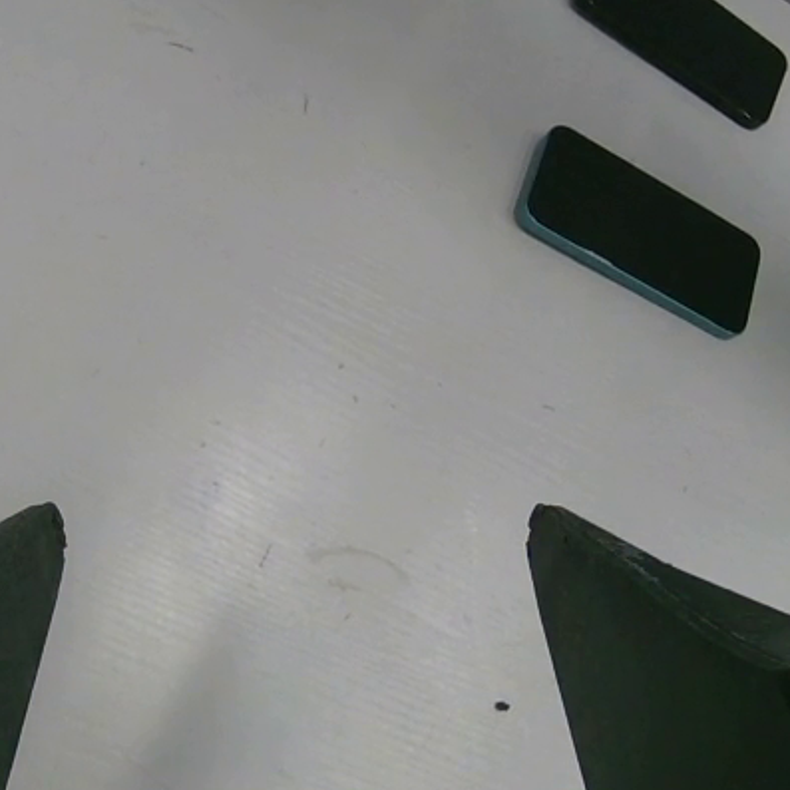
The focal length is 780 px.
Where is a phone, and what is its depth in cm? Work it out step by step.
Pixel: (588, 201)
Endpoints: (530, 169), (750, 297)
Size in pixels = √((750 - 530)² + (297 - 169)²) = 255 px
Physical size ≈ 14.6 cm
Distance = focal length · physical size / size in pixels = 780 · 14.6 / 255 = 44.7 cm
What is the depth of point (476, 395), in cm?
38.0
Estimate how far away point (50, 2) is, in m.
0.378
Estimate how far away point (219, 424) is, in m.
0.342
